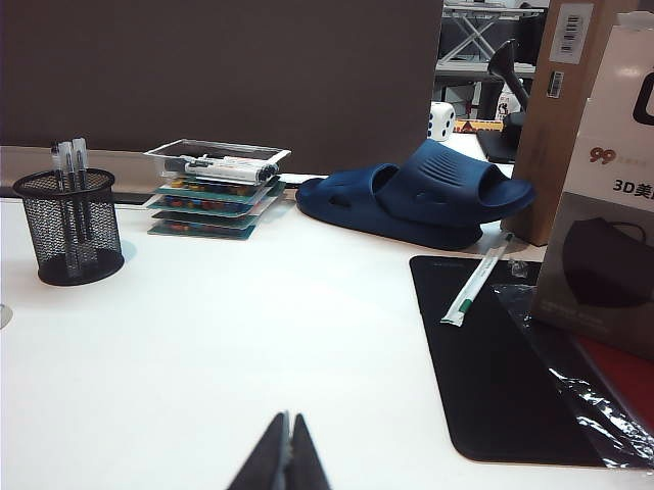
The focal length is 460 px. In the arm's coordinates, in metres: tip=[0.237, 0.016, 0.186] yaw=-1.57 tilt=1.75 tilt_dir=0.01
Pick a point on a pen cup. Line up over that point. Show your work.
Pen cup: at (72, 225)
Where the gripper would land: below the image
Gap right in the image ≈ -0.253 m
Gap up in the image ≈ 0.352 m
Image right, in the arm's axes = (cos(yaw), sin(yaw)) = (cos(-1.57), sin(-1.57)) = (0.001, -1.000)
Image up, in the arm's axes = (-sin(yaw), cos(yaw)) = (1.000, 0.001)
Move = gap right × image right + gap up × image up = -0.253 × (0.001, -1.000) + 0.352 × (1.000, 0.001) = (0.352, 0.253) m
Target = tip + move = (0.237, 0.016) + (0.352, 0.253) = (0.589, 0.269) m
Distance to move = √(0.352² + 0.253²) = 0.433 m
Already lined up (within 0.02 m)? 0.433 ≥ 0.02, so no
